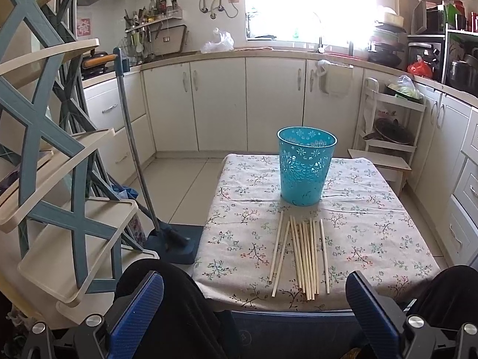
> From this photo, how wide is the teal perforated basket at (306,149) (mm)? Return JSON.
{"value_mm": 110}
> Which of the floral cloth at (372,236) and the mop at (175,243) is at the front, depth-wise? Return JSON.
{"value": "floral cloth"}
